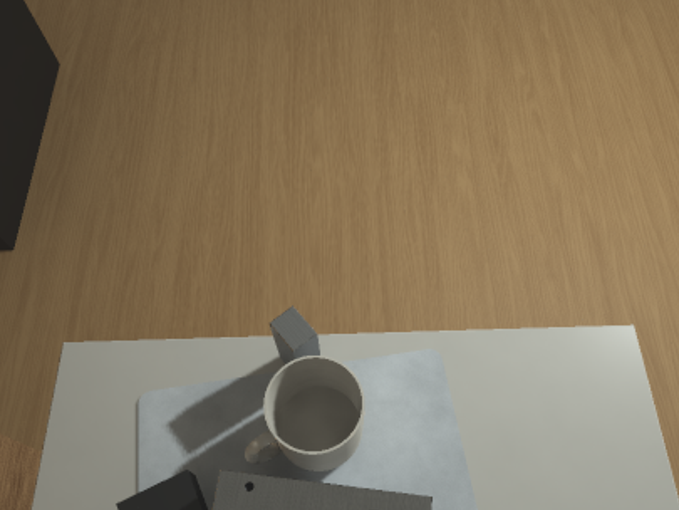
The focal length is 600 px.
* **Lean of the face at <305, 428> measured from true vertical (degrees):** 90
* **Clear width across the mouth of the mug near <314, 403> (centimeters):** 7.5
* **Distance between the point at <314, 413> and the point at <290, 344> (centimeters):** 9.0
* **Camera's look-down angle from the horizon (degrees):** 60
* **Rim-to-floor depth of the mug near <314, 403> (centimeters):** 7.5
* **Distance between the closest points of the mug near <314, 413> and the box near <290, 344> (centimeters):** 0.4
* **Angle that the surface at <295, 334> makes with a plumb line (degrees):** 89
